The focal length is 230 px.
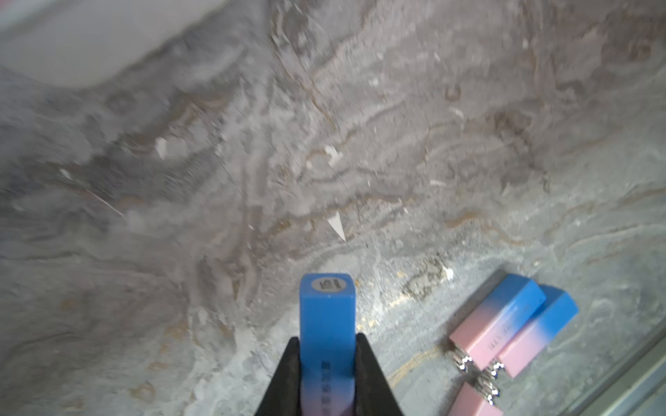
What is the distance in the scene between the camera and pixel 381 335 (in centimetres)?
17.2

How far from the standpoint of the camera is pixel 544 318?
16.5 cm

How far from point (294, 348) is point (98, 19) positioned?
223 millimetres

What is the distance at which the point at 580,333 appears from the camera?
18.9cm

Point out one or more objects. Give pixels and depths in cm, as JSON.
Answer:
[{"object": "tabletop", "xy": [414, 152], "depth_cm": 17.5}, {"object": "lipstick", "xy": [326, 313], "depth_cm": 7.4}]

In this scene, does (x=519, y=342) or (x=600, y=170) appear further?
(x=600, y=170)

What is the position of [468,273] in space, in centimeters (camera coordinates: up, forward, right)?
(-4.4, 17.9, 10.9)

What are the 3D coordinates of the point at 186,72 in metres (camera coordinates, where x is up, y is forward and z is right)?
(0.089, 0.158, -0.095)

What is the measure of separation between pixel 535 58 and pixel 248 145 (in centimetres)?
23.4

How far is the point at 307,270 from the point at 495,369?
14.8 cm

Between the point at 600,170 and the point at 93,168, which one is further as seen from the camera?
the point at 600,170

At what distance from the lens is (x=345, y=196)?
0.169 meters

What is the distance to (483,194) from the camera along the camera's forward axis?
0.181m

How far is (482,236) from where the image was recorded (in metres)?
0.181

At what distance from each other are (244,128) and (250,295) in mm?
109

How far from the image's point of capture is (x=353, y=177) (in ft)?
0.558

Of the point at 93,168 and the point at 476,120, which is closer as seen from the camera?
the point at 93,168

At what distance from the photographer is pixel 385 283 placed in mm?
172
